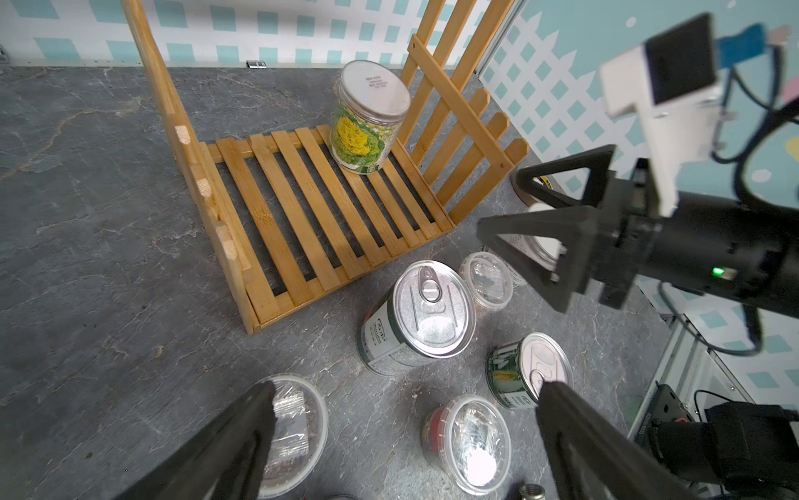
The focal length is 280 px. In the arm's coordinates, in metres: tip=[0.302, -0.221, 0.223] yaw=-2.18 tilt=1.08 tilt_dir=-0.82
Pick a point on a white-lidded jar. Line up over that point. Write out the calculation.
White-lidded jar: pixel (373, 98)
Going straight down, the gripper lands at: (332, 418)
Gap right in the image ≈ -0.005 m (measured in the arm's xy plane; from this camera angle, the point appears right of the landing spot)
Gap up in the image ≈ 0.285 m
Image right, in the arm's axes = (cos(yaw), sin(yaw)) = (cos(-2.18), sin(-2.18)) = (-0.572, -0.820)
Image up, in the arm's axes = (-sin(yaw), cos(yaw)) = (0.820, -0.572)
Move = gap right * image right + gap up * image up = -0.005 * (-0.572, -0.820) + 0.285 * (0.820, -0.572) = (0.237, -0.159) m
Goal = tip + move = (0.302, -0.221) + (0.237, -0.159) = (0.539, -0.380) m
Distance to move = sqrt(0.237^2 + (-0.159)^2) = 0.285 m
Lined up to begin with (within 0.02 m)? 0.285 >= 0.02, so no
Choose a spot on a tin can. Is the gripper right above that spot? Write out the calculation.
Tin can: pixel (525, 363)
Going straight down, the gripper lands at: (332, 418)
Gap right in the image ≈ 0.204 m
Gap up in the image ≈ 0.051 m
Image right, in the arm's axes = (cos(yaw), sin(yaw)) = (cos(-2.18), sin(-2.18)) = (-0.572, -0.820)
Image up, in the arm's axes = (-sin(yaw), cos(yaw)) = (0.820, -0.572)
Move = gap right * image right + gap up * image up = 0.204 * (-0.572, -0.820) + 0.051 * (0.820, -0.572) = (-0.075, -0.196) m
Goal = tip + move = (0.302, -0.221) + (-0.075, -0.196) = (0.227, -0.417) m
Distance to move = sqrt((-0.075)^2 + (-0.196)^2) = 0.210 m
Lined up (within 0.02 m)? 0.210 >= 0.02, so no
